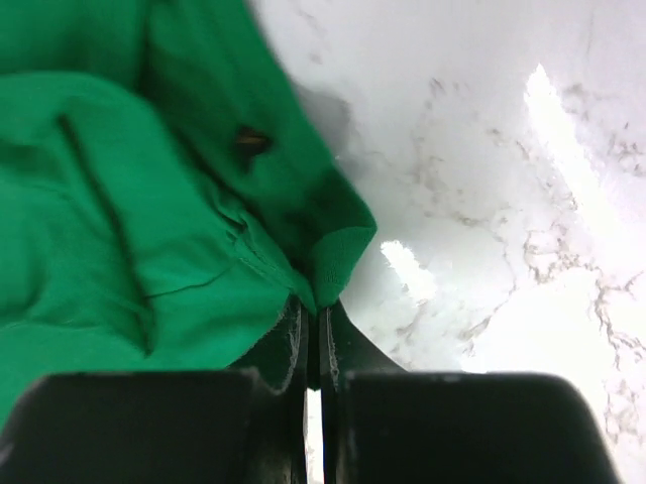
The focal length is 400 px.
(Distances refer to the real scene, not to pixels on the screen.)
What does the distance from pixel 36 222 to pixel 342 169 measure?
165 mm

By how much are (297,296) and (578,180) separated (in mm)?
99

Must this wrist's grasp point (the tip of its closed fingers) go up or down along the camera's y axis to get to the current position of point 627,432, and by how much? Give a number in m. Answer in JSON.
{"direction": "down", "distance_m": 0.059}

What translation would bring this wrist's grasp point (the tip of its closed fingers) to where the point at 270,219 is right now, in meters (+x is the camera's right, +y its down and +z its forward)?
(-0.019, -0.030, 0.014)

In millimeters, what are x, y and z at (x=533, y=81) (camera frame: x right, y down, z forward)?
(64, -49, 118)

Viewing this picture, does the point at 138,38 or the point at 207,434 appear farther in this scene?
the point at 138,38

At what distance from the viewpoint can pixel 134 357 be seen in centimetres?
22.4

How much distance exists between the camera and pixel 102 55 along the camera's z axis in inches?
6.12

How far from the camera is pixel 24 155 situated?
0.603 ft

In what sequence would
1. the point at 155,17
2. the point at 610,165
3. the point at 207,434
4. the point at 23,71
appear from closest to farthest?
1. the point at 207,434
2. the point at 610,165
3. the point at 155,17
4. the point at 23,71

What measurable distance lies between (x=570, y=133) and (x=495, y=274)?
5.6cm

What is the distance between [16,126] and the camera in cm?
17.6

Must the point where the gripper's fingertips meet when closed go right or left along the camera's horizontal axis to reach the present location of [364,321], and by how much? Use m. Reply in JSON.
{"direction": "right", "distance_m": 0.022}

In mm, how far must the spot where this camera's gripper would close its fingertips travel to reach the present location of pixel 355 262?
21

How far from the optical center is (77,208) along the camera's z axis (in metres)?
0.19

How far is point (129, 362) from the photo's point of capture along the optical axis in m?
0.23

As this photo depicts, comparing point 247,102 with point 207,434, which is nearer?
point 207,434

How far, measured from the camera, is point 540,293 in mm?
149

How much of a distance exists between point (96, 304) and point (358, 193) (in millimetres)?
158

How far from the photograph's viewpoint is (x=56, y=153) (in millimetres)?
180

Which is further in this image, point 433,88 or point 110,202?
point 110,202

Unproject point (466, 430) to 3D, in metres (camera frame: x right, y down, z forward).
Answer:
(0.011, 0.015, 0.031)

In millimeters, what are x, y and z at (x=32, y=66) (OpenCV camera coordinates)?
(-122, -75, 166)

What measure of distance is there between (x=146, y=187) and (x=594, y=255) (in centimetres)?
18.0

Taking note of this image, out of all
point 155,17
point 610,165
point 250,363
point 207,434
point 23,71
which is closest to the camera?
point 207,434

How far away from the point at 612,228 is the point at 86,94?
203 millimetres

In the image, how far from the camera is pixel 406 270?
16.4cm
